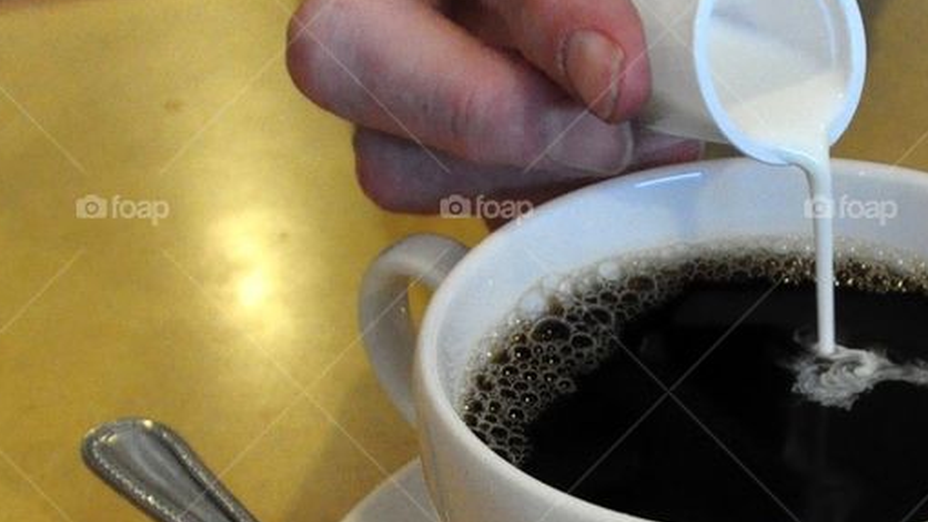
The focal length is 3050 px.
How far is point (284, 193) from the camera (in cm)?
63.6
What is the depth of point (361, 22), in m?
0.606
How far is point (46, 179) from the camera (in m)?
0.633
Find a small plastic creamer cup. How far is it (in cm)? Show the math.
Location: (754, 44)
Endpoints: (641, 111), (856, 0)
Size in pixels = √((856 − 641)² + (111 − 0)²) = 242 px
Actual size ≈ 4.1 cm
Distance = focal length × actual size ÷ size in pixels = 3050 × 4.1 ÷ 242 = 51.7 cm
